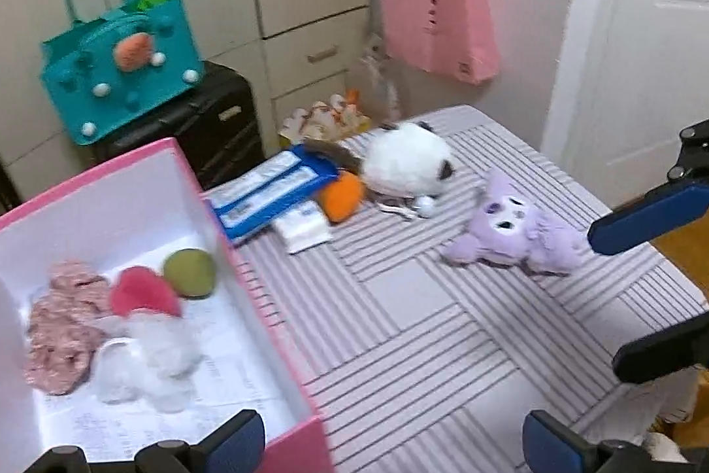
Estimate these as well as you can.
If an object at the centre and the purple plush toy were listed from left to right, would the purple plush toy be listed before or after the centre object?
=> After
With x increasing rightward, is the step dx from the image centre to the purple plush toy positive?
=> Yes
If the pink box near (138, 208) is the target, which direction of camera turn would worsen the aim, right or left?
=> Right
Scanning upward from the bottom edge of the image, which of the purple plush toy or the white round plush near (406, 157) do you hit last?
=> The white round plush
